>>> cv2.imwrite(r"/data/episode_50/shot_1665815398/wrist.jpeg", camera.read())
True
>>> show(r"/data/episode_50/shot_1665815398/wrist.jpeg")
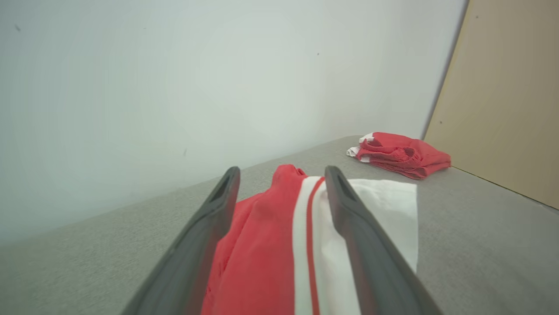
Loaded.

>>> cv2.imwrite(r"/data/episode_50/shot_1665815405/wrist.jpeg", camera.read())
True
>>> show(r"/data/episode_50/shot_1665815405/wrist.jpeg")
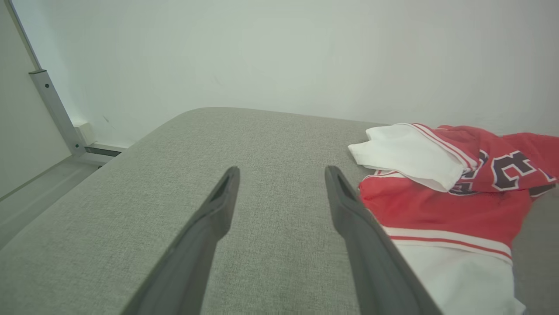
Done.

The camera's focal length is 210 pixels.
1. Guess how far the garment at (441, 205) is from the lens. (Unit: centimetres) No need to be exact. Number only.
22
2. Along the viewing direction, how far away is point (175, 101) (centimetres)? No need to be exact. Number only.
69
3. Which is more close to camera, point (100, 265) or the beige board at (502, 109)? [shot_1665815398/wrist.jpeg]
point (100, 265)
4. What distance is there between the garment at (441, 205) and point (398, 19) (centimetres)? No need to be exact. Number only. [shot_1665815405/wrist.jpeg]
49
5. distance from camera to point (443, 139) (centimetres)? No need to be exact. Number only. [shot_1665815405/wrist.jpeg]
27
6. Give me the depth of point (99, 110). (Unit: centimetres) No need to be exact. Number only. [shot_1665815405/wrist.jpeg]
75
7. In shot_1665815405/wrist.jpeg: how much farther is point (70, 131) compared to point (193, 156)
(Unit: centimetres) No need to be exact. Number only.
39
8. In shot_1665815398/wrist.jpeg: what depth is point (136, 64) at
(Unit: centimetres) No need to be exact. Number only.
37
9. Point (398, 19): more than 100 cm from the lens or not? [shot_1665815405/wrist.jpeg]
No.
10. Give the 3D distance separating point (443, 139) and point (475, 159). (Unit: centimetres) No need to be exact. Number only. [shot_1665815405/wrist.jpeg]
4
